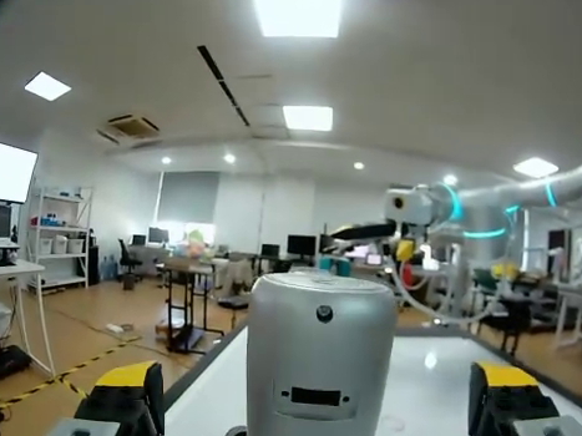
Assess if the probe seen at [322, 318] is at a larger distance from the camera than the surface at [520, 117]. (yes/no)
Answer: no
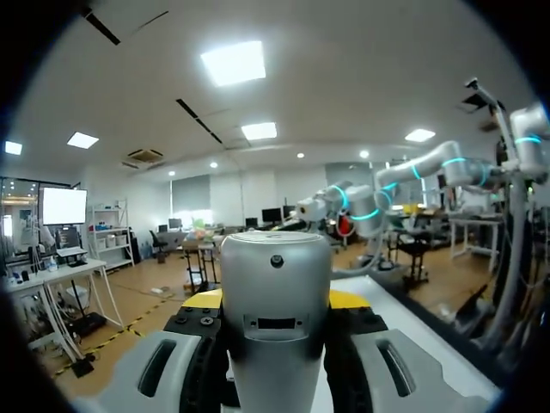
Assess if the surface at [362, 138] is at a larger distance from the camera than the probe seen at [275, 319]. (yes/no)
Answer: yes
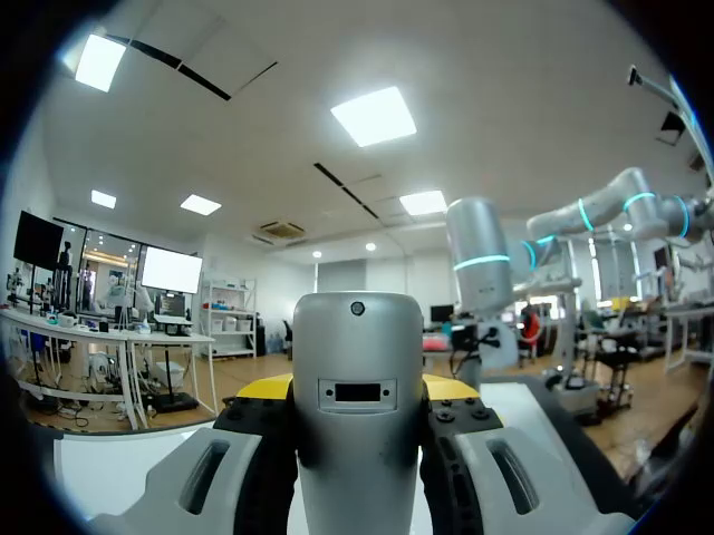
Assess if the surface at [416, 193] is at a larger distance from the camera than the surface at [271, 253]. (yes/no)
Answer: no
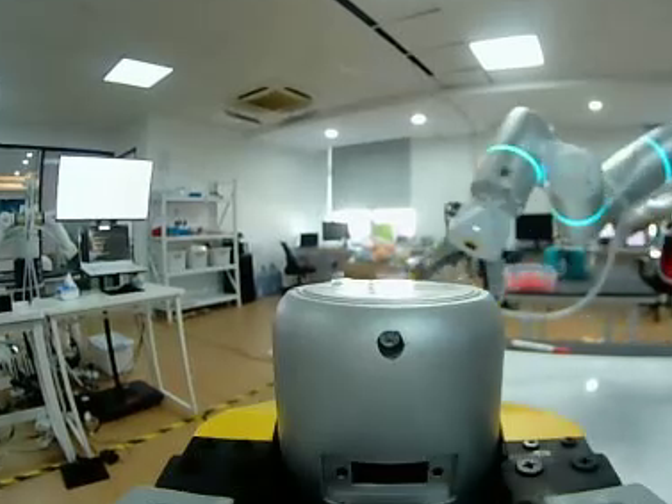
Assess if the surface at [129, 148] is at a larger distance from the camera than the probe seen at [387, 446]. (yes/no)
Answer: yes
